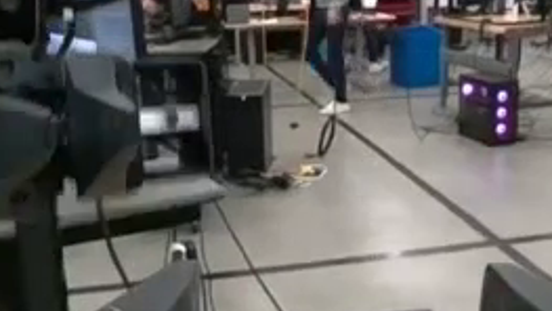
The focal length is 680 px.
Quick one: depth of point (x=110, y=45)?
1.05 meters.
Say how far point (x=435, y=68) is from point (x=508, y=234).
3.01 meters.
I'd like the distance from the camera to point (x=435, y=68).
6.27 meters.
What's the camera depth reading for point (x=110, y=295)?
2.97 meters.
What's the distance from my viewpoint to point (x=173, y=22)?
3.57 meters.
